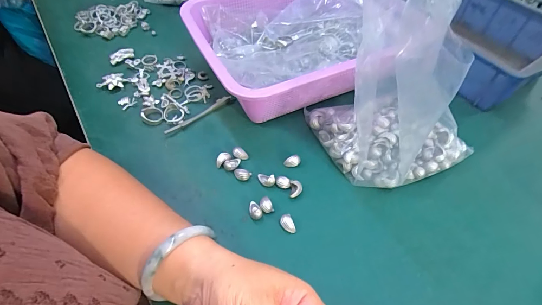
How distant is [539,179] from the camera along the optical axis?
1.216 ft

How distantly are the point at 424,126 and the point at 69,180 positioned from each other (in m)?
0.366

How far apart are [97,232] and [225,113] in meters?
0.213

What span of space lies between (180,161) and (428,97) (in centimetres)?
29.6

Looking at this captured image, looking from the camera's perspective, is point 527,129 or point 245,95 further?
point 527,129

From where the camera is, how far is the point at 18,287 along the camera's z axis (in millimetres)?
155

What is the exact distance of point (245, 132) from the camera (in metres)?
0.391

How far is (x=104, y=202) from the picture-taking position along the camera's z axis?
255 mm

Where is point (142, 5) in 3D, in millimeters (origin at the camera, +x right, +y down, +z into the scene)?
(-233, -267, 559)

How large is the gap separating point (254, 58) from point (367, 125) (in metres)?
0.176

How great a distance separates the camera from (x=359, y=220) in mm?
322

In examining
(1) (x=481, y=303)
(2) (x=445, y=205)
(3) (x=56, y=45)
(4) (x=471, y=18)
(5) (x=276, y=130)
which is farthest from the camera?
(4) (x=471, y=18)

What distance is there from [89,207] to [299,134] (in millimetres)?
242

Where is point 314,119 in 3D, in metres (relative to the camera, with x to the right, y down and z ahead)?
(0.055, -0.042, 0.395)

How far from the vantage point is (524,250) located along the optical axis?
312 millimetres

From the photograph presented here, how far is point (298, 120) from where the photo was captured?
407mm

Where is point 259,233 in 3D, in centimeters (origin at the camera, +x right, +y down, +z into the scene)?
(-1.2, 8.2, 31.4)

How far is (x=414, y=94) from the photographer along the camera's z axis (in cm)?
35.5

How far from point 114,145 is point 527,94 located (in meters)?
0.577

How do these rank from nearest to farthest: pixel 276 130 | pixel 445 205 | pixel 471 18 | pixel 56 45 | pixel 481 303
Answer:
pixel 481 303 < pixel 445 205 < pixel 276 130 < pixel 56 45 < pixel 471 18

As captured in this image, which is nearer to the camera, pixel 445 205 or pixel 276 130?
pixel 445 205

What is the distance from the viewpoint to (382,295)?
0.280 metres

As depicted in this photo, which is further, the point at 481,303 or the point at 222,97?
the point at 222,97
